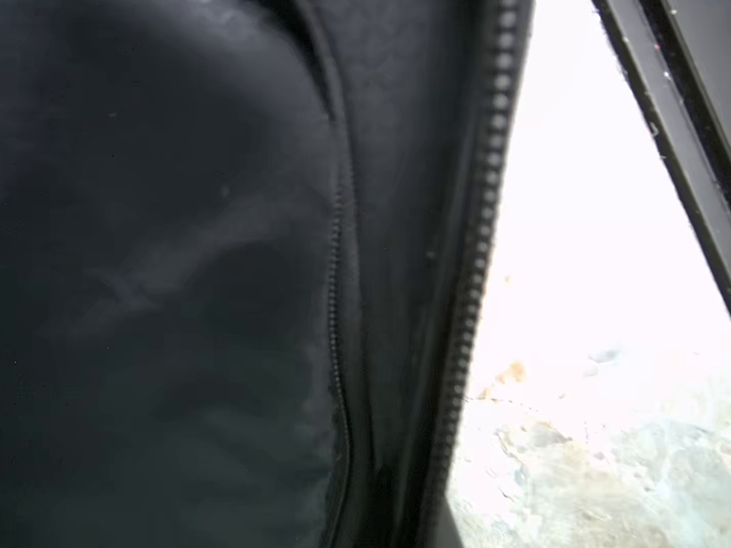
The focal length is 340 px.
Does the camera see pixel (576,24) from a shorter distance than pixel (494,458)?
Yes.
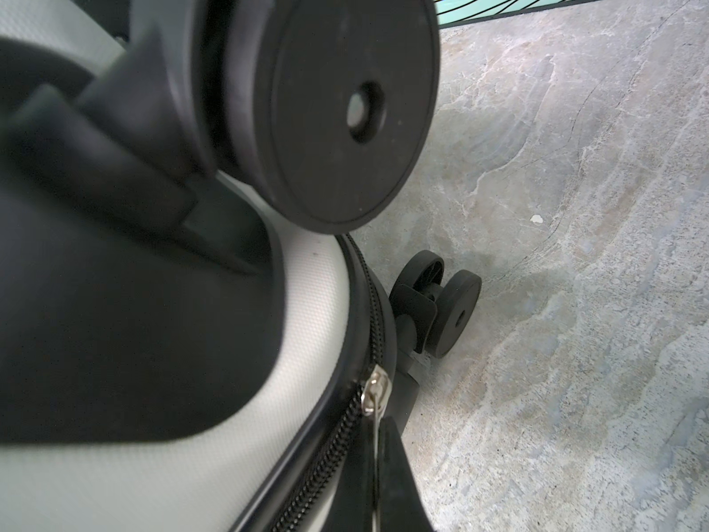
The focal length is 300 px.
Does the camera see pixel (344,467) from a shorter distance than pixel (537,370)?
Yes.
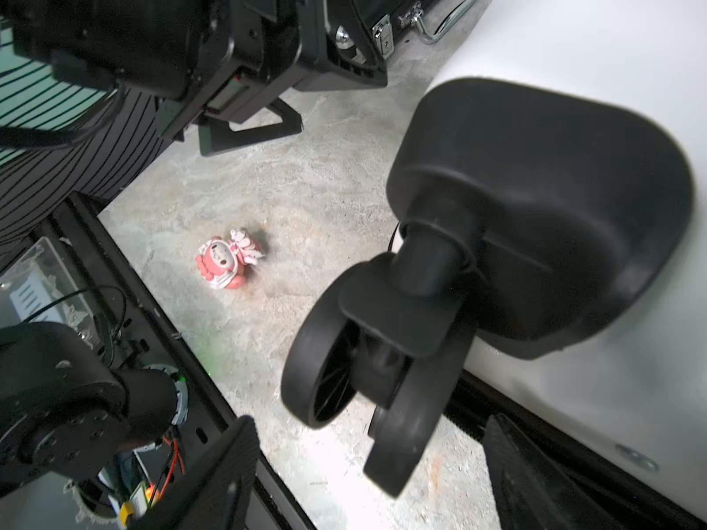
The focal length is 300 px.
Does the camera see pixel (137,191) from a shorter distance than pixel (156,482)?
No.
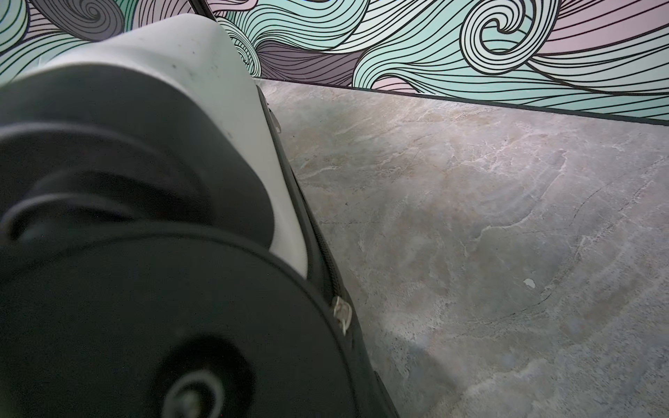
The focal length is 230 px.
Does the camera see pixel (570,138) from a shorter distance than pixel (472,37)?
Yes.
